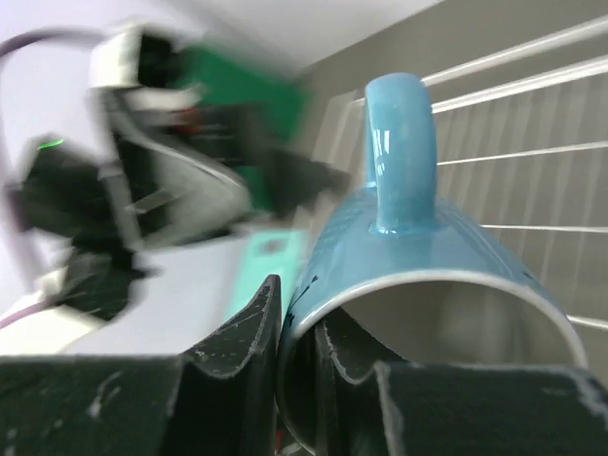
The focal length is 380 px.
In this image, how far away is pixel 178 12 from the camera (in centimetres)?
84.0

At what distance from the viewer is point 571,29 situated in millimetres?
470

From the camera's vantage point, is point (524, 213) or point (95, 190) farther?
point (524, 213)

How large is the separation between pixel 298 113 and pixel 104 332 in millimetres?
647

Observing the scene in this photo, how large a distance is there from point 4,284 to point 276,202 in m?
0.68

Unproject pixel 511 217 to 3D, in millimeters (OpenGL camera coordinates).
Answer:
(248, 12, -453)

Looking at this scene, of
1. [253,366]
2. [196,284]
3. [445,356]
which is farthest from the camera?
[196,284]

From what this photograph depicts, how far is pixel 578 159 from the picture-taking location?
41.5cm

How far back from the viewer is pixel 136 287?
338mm

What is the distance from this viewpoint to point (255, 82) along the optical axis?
85.2 cm

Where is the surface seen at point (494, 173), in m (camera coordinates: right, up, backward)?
(0.246, 0.070, -0.488)

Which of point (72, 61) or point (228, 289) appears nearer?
point (72, 61)

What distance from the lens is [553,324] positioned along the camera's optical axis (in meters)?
0.10

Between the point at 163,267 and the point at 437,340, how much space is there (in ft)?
2.63

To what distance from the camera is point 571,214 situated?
0.40m

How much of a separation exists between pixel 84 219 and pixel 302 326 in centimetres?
26.1

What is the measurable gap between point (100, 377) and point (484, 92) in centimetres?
60.9

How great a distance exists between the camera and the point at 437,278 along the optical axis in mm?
88

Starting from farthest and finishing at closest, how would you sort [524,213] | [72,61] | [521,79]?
[72,61] > [521,79] > [524,213]

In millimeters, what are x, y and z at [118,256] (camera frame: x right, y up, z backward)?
(-157, -24, -321)

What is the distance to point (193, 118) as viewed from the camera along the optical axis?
10.78 inches

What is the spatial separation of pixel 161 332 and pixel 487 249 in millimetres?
879
